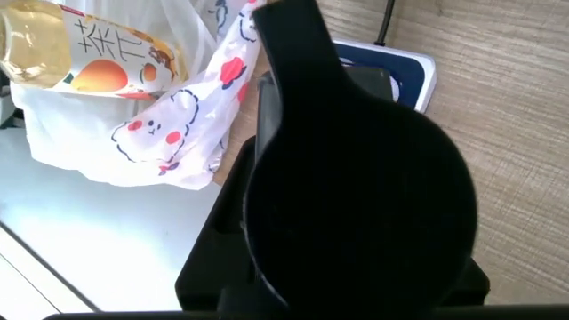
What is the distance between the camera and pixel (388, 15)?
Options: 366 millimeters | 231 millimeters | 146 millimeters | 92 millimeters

231 millimeters

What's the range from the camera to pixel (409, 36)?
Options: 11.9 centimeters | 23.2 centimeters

23.2 centimeters

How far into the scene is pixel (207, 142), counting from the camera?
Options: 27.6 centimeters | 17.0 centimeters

27.6 centimeters

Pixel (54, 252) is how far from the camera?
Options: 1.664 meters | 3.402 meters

1.664 meters

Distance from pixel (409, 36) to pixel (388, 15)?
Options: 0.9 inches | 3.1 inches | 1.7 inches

0.9 inches

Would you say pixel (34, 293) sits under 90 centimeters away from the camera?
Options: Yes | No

No

